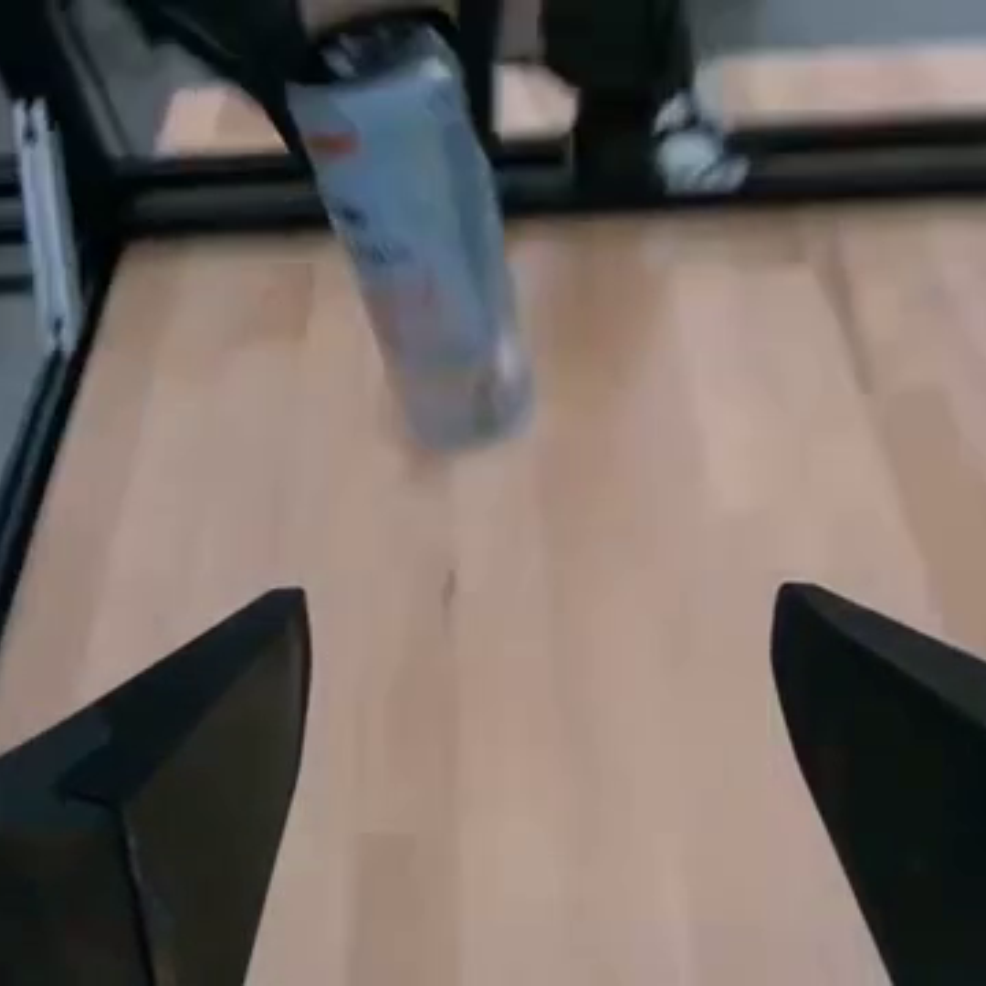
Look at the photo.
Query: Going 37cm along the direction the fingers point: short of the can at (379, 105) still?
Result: nope
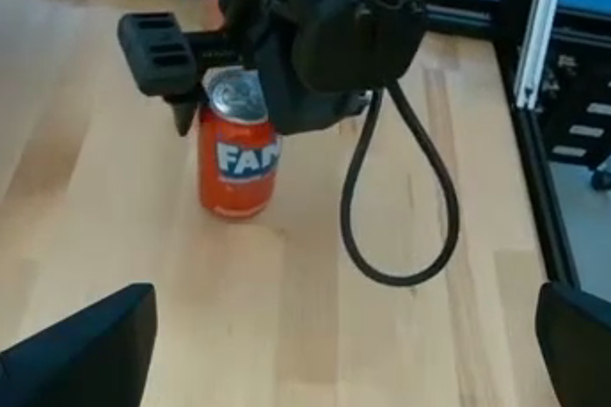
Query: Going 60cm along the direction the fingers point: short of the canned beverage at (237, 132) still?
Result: nope
